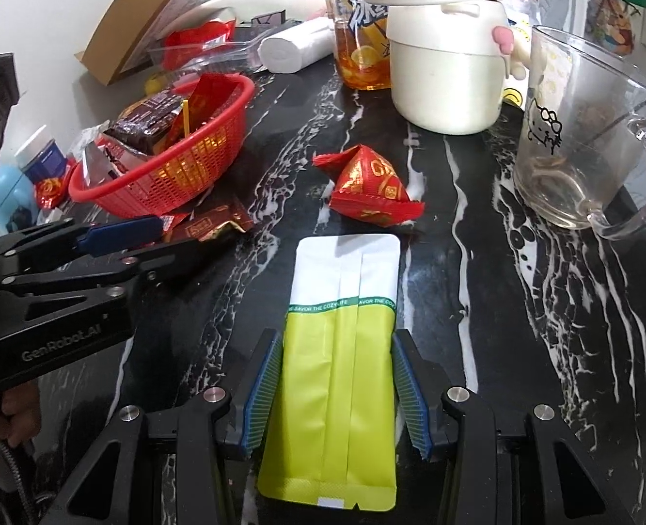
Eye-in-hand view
When you look at this photo, can you tell me which of the two, pixel <335, 389> or pixel <402, 289>, is positioned farther away from the camera that took it?
Answer:
Pixel <402, 289> sits farther back.
When you look at this photo, can you tell me which of the two, pixel <438, 141> or the black marble table at <512, 316>, is positioned farther away from the camera that took it?
Answer:
Pixel <438, 141> sits farther back.
When you look at this photo, can you tell me which of the two, pixel <557, 249> or pixel <416, 78>, is positioned farther away from the camera that took it?
Answer:
Pixel <416, 78> sits farther back.
When you look at this photo, can you tell me which of the two, pixel <377, 140> or the red candy bag at <372, 187>, is positioned farther away from the camera that took it?
Answer:
Pixel <377, 140> sits farther back.
What distance separates pixel <382, 296> from the camera (centimeters)?
Answer:
Close to 12.8 centimeters.
Measure the straight-line distance from the red candy bag at <372, 187> to the black marble table at <512, 316>. (in centimeters)
Answer:
Somewhere around 9.5 centimeters.
Find the distance between pixel <557, 249> and pixel <438, 141>. (in centimeters)
Answer:
roughly 12.3 centimeters
